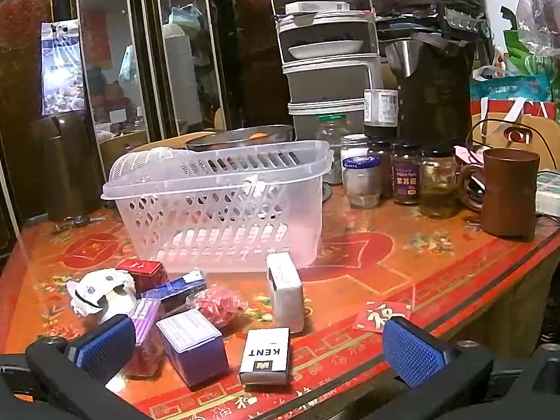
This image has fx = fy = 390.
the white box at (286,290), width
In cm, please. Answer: 2.8 centimeters
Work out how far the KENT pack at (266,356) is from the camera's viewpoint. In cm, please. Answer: 30.1 centimeters
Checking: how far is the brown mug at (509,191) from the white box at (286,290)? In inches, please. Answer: 13.4 inches
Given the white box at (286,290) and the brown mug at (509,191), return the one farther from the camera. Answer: The brown mug
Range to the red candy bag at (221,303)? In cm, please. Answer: 36.1 centimeters
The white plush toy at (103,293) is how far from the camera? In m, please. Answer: 0.367 meters
